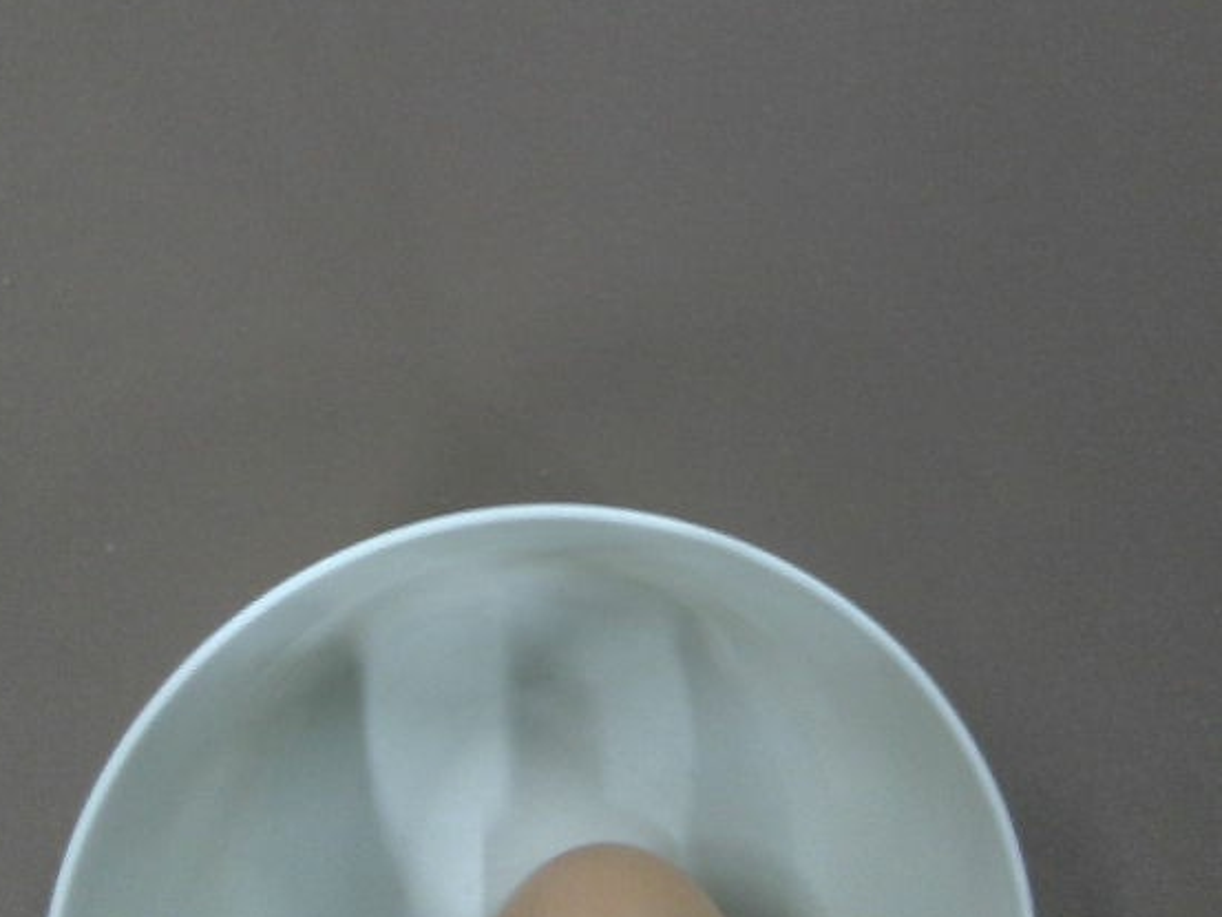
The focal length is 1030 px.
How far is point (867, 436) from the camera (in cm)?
17.3
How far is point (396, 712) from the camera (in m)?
0.163
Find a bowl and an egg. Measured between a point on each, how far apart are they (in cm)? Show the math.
Bowl: at (496, 688), depth ≈ 16.5 cm
Egg: at (604, 902), depth ≈ 14.7 cm
Difference in the image plane ≈ 3.1 cm
Depth difference = 16.5 - 14.7 = 1.8 cm
Distance = sqrt(difference in the image plane^2 + depth difference^2) = sqrt(3.1^2 + 1.8^2) = 3.6 cm
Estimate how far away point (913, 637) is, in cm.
17.3
